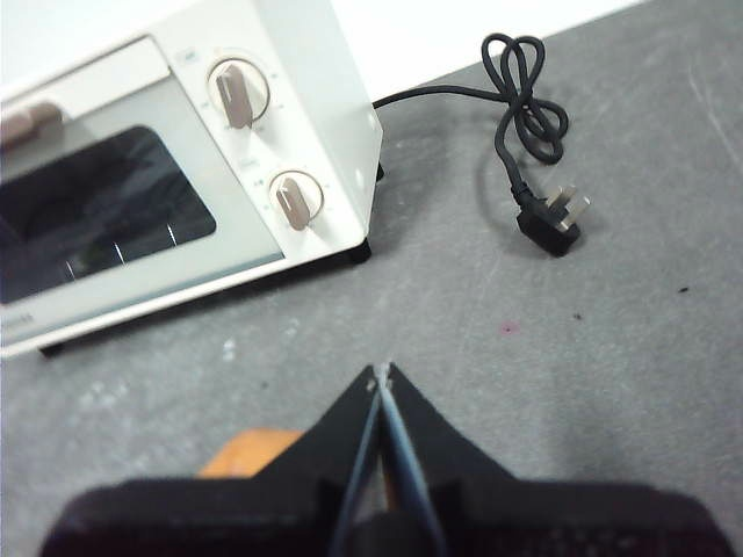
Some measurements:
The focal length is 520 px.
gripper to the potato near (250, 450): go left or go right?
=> left
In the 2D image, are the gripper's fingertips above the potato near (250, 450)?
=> yes
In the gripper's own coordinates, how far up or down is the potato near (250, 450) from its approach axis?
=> down: 7.7 cm
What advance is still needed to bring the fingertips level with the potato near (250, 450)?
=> about 6.6 cm
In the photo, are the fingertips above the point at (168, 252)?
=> no
